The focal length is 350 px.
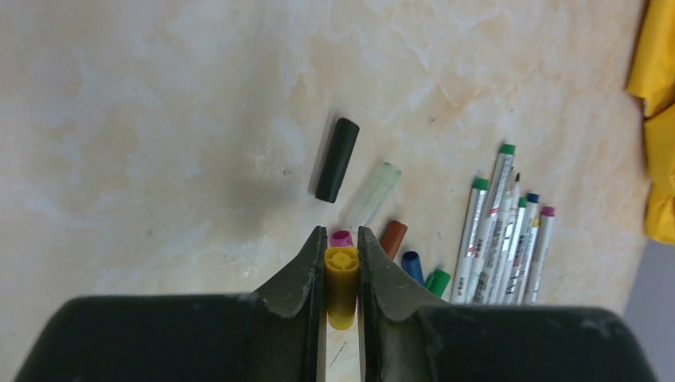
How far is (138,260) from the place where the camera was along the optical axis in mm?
138

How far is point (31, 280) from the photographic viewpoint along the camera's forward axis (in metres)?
0.120

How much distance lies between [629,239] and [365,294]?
58.6 cm

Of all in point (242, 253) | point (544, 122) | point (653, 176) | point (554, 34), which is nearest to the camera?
point (242, 253)

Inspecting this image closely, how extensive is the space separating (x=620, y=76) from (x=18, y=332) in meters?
0.495

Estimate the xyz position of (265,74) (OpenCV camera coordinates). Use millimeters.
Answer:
(-34, -51, 149)

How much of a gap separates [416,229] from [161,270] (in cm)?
15.1

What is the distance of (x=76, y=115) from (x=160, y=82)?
3.0 centimetres

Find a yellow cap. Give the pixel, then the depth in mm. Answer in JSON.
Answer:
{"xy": [341, 286], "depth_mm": 112}

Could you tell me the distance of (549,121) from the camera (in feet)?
0.964

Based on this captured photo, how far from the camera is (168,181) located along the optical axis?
5.41 inches

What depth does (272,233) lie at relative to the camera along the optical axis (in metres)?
0.169

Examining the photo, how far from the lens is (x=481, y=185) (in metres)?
0.245

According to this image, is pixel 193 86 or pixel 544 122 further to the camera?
pixel 544 122

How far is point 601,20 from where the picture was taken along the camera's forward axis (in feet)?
1.003

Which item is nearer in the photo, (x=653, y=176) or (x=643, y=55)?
(x=643, y=55)

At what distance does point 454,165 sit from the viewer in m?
0.235

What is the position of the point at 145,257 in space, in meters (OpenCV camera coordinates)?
(-0.081, 0.027, 0.139)
